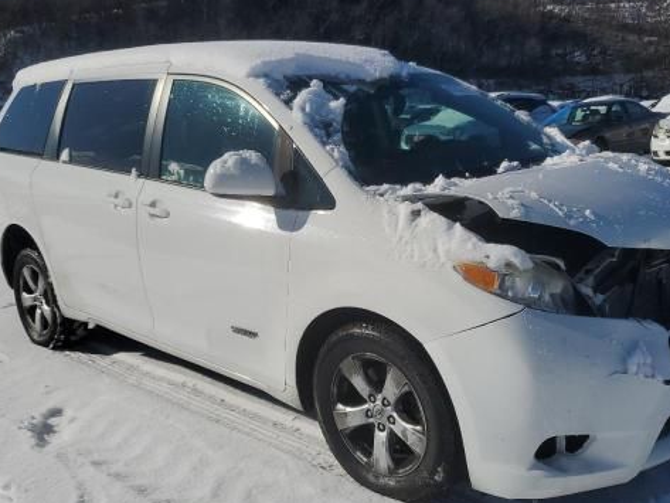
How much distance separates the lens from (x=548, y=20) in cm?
7473

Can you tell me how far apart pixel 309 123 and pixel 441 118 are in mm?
869

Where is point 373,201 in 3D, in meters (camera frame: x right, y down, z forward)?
(0.15, -0.19, 2.85)

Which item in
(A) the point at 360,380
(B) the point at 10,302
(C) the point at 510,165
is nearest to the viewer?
(A) the point at 360,380

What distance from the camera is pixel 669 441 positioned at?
8.61 ft

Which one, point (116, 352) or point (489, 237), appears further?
point (116, 352)

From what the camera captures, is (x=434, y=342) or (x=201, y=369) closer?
(x=434, y=342)

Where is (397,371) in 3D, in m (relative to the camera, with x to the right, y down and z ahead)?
(0.23, 0.45, 2.73)

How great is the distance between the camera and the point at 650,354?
8.05ft

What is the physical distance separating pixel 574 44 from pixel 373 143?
74.1m

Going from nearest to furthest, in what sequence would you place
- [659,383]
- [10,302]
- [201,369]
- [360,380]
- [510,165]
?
[659,383]
[360,380]
[510,165]
[201,369]
[10,302]

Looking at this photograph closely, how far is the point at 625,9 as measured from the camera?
261 ft

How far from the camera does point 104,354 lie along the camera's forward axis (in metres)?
4.71

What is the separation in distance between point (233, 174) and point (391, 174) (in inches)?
26.3

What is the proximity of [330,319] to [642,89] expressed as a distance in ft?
197

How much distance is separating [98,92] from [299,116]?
166 cm

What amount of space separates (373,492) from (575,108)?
1412 cm

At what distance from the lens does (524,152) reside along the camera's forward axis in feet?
12.1

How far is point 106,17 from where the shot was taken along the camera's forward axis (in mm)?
63327

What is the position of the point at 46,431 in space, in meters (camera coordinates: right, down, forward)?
(-1.41, 0.88, 3.65)

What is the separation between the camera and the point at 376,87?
12.2 ft

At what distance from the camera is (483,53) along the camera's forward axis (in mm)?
71509
